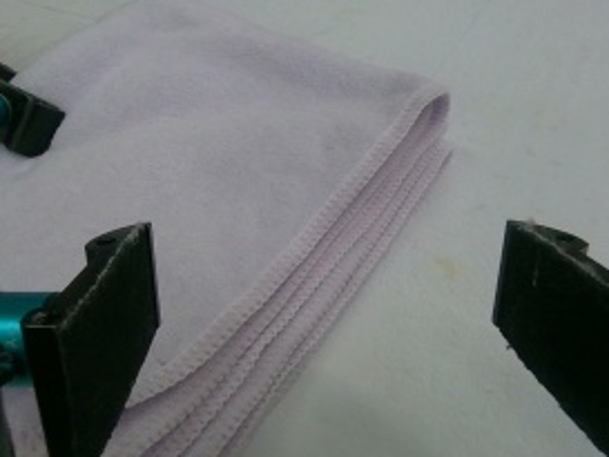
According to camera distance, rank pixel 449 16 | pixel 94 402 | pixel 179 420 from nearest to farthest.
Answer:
pixel 94 402
pixel 179 420
pixel 449 16

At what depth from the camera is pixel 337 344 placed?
0.526 ft

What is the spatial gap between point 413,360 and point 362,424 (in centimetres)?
2.7

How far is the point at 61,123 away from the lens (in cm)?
21.7

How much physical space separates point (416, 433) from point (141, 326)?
0.090m

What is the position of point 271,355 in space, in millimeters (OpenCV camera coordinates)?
(-11, 42, 159)

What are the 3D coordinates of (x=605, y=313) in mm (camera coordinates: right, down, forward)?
(44, 12, 73)

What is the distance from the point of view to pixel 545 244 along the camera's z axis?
0.285 feet

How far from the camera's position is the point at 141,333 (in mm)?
91

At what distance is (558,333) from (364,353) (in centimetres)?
8.1

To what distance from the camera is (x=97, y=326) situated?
0.073 metres

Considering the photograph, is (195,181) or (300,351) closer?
(300,351)

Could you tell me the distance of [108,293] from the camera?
0.078 meters

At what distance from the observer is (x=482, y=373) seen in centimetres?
15.2

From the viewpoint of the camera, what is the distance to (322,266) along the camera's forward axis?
0.176 metres

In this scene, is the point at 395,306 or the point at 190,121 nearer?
the point at 395,306

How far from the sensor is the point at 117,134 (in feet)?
0.716

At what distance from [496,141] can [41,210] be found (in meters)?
0.199

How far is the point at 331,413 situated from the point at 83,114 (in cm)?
17.3

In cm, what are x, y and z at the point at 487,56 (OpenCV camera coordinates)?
(9.7, -9.2, 26.5)

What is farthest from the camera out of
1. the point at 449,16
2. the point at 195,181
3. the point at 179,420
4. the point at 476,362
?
the point at 449,16

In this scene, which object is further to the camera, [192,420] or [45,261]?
[45,261]
